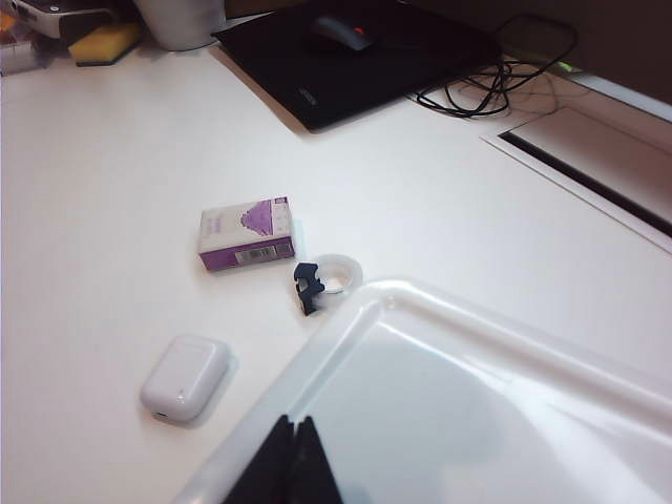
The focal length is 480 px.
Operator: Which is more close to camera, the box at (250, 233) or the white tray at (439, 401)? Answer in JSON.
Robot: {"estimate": "white tray"}
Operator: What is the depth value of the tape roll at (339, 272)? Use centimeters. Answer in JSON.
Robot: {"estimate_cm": 35.9}
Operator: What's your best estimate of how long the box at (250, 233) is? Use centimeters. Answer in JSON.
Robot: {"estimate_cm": 7.2}
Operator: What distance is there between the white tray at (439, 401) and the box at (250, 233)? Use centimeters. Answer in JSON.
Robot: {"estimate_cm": 18.9}
